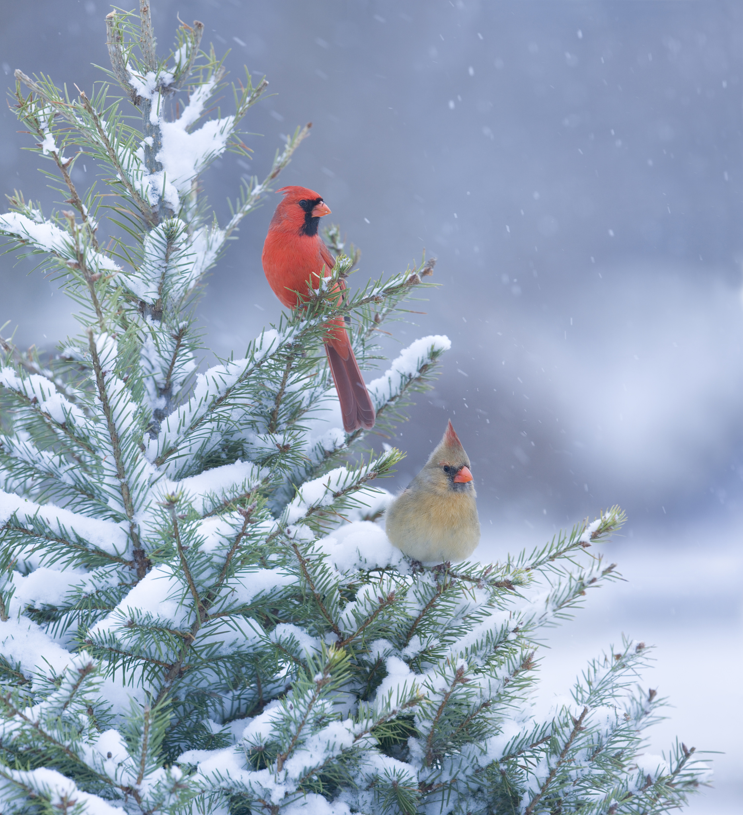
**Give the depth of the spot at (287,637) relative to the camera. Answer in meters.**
It's about 0.757 meters away.

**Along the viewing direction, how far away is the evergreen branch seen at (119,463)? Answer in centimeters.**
It's 71.0 centimeters away.

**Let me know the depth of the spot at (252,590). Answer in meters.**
It's about 0.742 meters away.

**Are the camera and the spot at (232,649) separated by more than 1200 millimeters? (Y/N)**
N

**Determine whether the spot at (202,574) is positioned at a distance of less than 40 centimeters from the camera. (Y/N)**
N

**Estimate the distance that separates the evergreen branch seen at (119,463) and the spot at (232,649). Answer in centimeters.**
About 18.6 centimeters.

